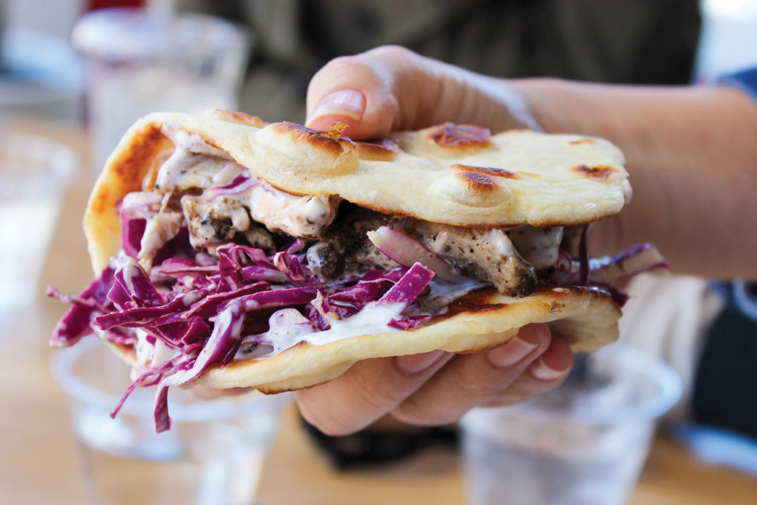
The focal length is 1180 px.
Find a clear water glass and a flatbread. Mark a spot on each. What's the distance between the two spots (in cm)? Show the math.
Clear water glass: pixel (155, 68), depth ~ 67.7 cm
Flatbread: pixel (387, 171), depth ~ 30.6 cm
Difference in the image plane ~ 15.5 cm
Depth difference = 67.7 - 30.6 = 37.1 cm
Distance = sqrt(difference in the image plane**2 + depth difference**2) = sqrt(15.5**2 + 37.1**2) = 40.2 cm
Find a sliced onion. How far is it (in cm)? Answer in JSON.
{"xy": [411, 252], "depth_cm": 30.8}
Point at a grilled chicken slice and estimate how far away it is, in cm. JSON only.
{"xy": [479, 255], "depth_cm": 30.8}
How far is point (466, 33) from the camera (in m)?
0.753
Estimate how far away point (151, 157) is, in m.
0.335
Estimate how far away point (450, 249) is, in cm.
31.2
